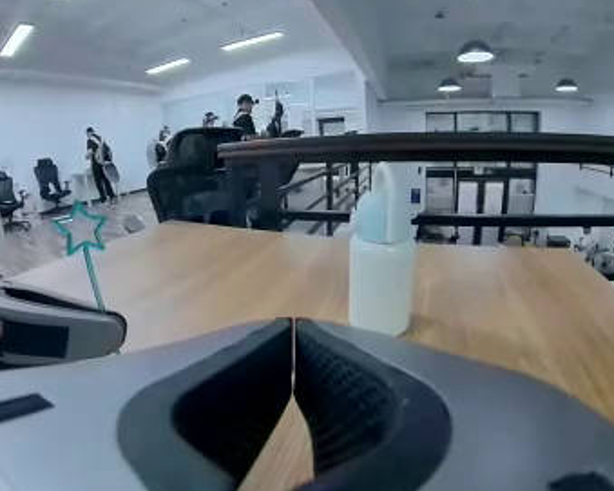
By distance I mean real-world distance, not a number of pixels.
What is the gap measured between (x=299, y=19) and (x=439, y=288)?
538.3 cm

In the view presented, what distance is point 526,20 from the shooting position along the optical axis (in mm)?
3163

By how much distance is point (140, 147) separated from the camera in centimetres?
516.2

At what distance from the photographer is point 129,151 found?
4.999 metres

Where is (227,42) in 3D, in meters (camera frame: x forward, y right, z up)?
(4.264, -1.591, 3.904)

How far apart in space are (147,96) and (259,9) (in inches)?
127.86

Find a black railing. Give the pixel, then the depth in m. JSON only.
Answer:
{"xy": [542, 151], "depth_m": 0.542}

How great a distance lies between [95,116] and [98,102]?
1.059 feet

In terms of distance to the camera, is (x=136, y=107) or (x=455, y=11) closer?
(x=455, y=11)

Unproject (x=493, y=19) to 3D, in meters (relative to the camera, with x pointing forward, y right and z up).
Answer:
(3.301, 3.503, 3.890)

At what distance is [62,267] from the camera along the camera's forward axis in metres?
0.545

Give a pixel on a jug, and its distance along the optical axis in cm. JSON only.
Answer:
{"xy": [379, 261], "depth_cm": 30.7}

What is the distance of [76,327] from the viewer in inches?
5.65

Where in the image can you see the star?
(82,231)

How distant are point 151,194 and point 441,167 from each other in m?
7.335

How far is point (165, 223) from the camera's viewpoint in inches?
34.79

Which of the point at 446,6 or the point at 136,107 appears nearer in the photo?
the point at 446,6

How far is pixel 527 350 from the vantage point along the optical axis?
0.951 ft

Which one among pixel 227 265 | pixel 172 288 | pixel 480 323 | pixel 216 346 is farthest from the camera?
pixel 227 265

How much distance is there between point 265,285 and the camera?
1.649ft
